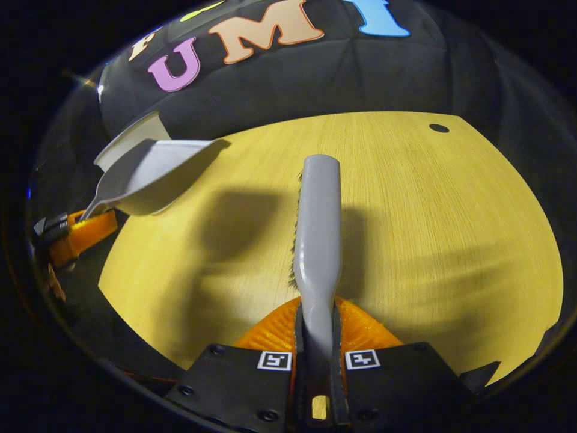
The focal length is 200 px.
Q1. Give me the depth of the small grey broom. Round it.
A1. About 5 in

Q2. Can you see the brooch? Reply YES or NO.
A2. NO

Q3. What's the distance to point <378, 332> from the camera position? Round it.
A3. About 3 in

